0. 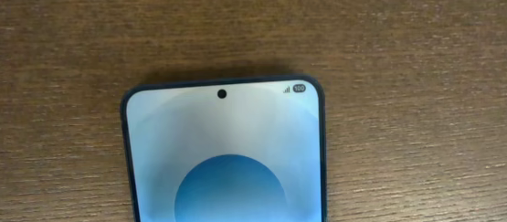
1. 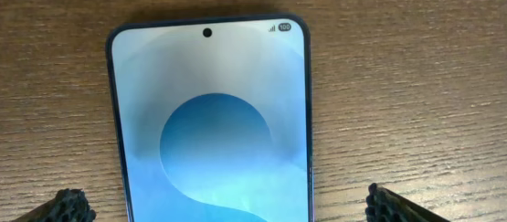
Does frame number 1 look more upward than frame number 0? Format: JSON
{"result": "no"}
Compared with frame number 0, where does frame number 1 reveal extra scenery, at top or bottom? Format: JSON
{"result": "bottom"}
